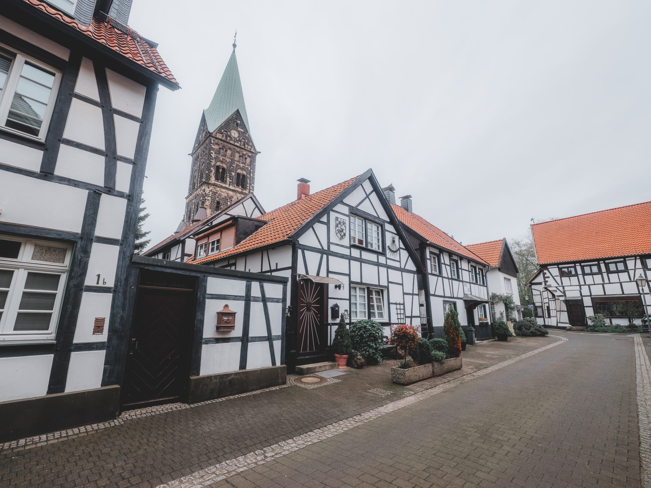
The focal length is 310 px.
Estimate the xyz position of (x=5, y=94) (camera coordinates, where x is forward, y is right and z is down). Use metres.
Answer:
(4.84, -5.03, -2.36)

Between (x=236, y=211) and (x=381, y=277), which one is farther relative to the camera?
(x=236, y=211)

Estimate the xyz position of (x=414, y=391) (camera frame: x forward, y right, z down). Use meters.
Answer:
(7.20, 2.09, 3.46)

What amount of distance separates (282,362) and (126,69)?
7.22m

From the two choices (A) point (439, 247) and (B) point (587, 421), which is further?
(A) point (439, 247)

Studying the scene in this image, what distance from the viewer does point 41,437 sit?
4281 millimetres

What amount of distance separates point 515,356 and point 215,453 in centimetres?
1294

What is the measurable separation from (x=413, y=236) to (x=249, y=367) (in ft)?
40.6

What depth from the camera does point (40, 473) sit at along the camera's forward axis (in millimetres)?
3398

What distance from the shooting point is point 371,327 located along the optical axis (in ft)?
34.1

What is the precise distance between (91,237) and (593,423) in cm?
890

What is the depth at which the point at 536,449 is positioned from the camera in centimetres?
415

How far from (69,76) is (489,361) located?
14.2 meters

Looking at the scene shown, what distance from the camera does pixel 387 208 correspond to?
1439 centimetres

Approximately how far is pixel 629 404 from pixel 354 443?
5.92m

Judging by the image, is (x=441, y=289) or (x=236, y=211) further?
(x=236, y=211)

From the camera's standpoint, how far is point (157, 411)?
5426 mm

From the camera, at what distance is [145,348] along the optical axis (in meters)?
5.80

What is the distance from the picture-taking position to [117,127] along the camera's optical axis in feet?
18.8

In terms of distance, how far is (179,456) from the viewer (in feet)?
12.6

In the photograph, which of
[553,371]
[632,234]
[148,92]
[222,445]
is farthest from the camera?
[632,234]

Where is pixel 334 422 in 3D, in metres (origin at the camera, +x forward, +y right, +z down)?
(5.18, 0.15, 3.01)

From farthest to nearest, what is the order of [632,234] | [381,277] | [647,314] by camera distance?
[632,234]
[647,314]
[381,277]
